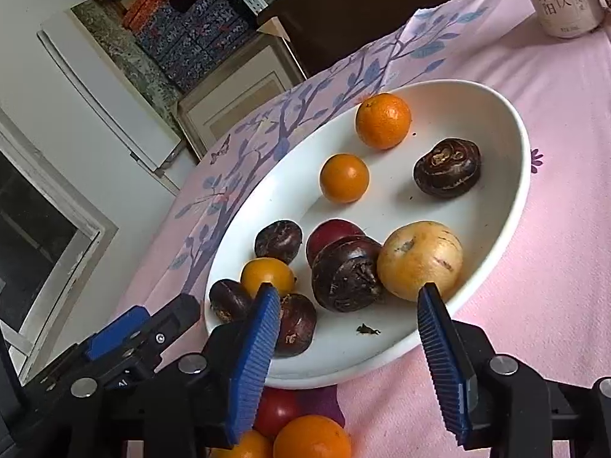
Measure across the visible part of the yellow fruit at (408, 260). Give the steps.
True size ≈ 4.2 cm
Opposite edges: (377, 260), (463, 260)
Size in the image = 463 - 377 = 86 px
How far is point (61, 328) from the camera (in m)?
0.967
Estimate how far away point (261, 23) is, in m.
1.162
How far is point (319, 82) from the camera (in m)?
0.555
